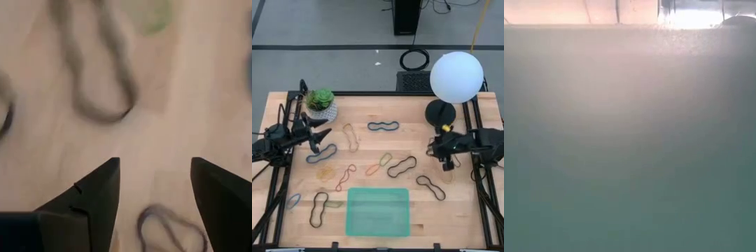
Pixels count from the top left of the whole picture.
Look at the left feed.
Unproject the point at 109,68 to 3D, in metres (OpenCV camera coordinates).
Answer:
(-0.015, -0.053, 0.211)

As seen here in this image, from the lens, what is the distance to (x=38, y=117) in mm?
183

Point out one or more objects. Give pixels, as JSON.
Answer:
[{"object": "small dark band", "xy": [171, 230]}, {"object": "tan band", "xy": [96, 78]}]

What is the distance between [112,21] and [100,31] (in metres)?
0.017

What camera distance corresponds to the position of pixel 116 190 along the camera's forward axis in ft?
0.308

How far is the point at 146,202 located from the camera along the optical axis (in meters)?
0.193

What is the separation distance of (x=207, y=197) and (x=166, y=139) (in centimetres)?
12.6

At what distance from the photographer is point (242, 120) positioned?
24.4cm

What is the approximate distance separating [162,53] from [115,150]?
0.363 feet

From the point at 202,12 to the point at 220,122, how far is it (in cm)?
13.1

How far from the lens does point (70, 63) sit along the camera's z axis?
20.0 centimetres

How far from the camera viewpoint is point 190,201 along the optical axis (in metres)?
0.206

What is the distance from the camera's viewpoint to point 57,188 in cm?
17.6

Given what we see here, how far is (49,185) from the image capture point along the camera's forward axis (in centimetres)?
17.5

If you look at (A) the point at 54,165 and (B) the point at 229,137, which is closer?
(A) the point at 54,165

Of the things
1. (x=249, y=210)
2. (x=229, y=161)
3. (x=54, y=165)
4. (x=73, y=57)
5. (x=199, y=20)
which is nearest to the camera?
(x=249, y=210)

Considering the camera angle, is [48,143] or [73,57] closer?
[48,143]

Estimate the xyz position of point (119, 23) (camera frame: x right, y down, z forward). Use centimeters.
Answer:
(-0.6, -10.1, 22.3)
